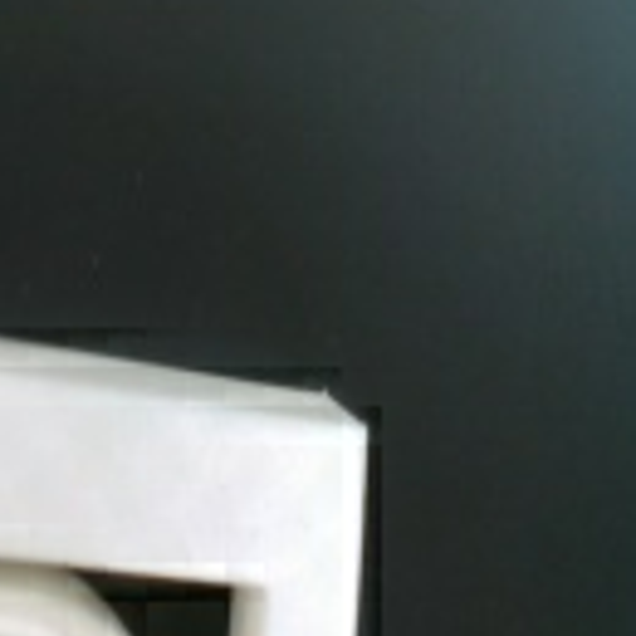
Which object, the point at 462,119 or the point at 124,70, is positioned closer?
the point at 124,70

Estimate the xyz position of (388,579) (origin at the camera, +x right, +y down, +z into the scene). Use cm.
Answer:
(1.8, 3.7, 19.6)

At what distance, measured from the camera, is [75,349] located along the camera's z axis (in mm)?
171

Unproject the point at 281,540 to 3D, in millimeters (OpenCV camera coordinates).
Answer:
(-7, 25, 157)

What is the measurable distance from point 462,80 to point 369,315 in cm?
4.0

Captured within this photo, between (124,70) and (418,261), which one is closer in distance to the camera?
(124,70)

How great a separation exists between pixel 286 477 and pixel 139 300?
0.144 ft

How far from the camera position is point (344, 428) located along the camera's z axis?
160 mm

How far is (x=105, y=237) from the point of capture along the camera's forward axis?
17.2cm

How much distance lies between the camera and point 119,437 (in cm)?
14.6

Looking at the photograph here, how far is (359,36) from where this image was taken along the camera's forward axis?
188mm

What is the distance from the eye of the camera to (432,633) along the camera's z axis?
0.658 ft

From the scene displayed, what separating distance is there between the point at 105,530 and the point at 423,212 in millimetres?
91

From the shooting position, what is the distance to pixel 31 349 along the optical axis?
15.2 cm

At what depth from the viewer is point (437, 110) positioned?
19.5 cm

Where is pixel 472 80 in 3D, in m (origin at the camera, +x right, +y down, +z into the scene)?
(0.038, -0.033, 0.197)

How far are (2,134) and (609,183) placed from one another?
0.496 ft

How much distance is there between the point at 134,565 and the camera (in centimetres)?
14.8

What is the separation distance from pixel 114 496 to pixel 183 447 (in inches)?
0.56

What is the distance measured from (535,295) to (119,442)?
0.112 meters
